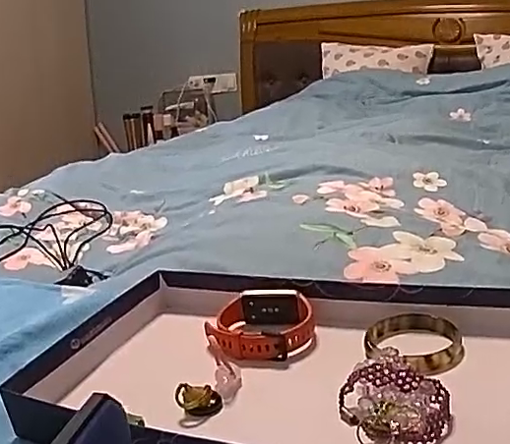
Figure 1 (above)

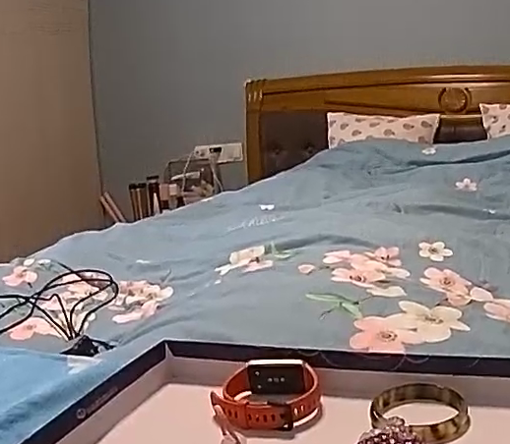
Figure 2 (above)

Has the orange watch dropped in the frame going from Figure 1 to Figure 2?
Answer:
yes
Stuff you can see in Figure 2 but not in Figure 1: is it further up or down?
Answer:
up
